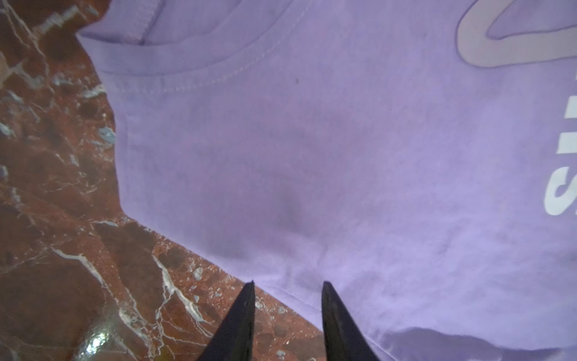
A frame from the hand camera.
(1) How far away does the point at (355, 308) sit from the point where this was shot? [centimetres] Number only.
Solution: 13.5
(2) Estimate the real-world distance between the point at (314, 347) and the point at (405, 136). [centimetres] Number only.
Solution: 14.6
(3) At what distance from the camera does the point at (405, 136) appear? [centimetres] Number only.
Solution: 10.7
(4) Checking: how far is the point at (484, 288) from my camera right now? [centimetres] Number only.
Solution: 13.0
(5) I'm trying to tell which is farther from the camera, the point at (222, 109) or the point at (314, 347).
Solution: point at (314, 347)
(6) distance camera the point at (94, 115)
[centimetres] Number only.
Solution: 10.7
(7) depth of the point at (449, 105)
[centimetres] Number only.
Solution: 10.3
